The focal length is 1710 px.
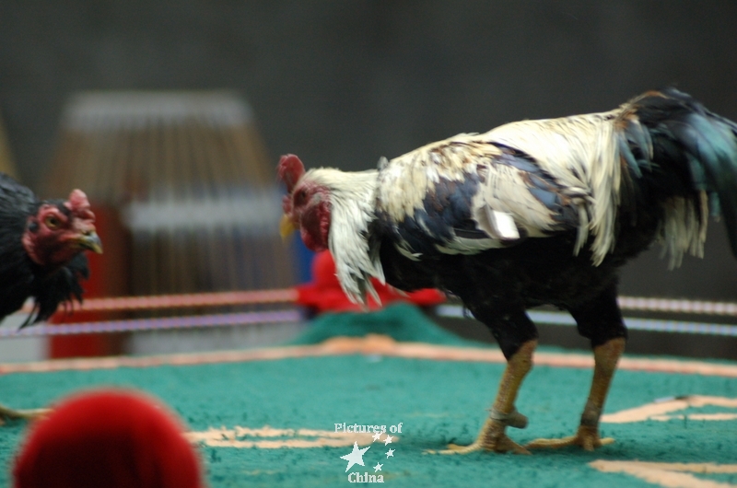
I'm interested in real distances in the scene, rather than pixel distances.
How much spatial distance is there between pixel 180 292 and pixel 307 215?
6237 mm

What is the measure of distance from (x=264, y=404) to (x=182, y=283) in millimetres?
4695

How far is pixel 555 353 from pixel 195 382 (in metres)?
2.63

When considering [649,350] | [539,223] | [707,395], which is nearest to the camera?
[539,223]

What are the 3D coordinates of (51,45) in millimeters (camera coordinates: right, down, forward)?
(-2630, -1645, 14133)

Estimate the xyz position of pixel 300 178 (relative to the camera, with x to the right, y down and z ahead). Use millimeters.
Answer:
(-240, -234, 6055)

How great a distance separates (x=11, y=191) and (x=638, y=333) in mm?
6655

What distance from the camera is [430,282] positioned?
5.43 m

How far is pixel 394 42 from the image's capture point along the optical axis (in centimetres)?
1434

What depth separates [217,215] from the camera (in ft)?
38.2

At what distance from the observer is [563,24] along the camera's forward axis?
40.8 ft

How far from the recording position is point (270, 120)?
14562 mm

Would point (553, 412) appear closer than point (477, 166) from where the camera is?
No

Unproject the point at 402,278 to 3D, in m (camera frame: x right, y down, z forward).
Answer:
(0.11, 0.11, 5.53)

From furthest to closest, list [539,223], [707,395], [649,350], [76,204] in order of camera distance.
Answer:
[649,350] → [707,395] → [76,204] → [539,223]

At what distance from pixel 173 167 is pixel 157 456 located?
29.4ft

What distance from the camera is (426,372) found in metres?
9.37

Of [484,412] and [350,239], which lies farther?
[484,412]

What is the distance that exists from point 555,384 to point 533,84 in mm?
5000

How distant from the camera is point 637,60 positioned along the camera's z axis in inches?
475

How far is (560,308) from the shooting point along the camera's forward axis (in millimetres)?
5469

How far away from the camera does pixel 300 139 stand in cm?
1445

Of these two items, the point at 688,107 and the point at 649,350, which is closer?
the point at 688,107
